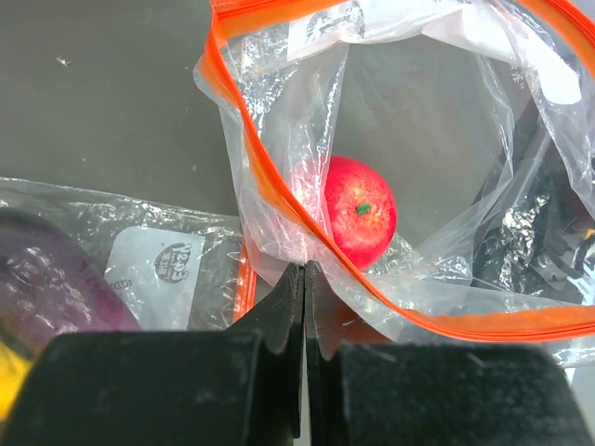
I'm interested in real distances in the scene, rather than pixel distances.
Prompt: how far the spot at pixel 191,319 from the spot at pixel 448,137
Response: 28.5 cm

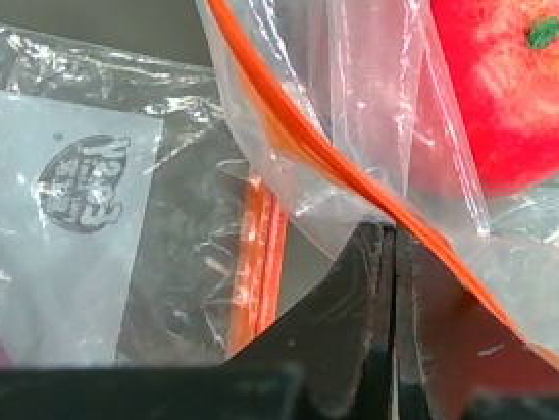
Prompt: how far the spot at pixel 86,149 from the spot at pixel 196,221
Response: 3.4 cm

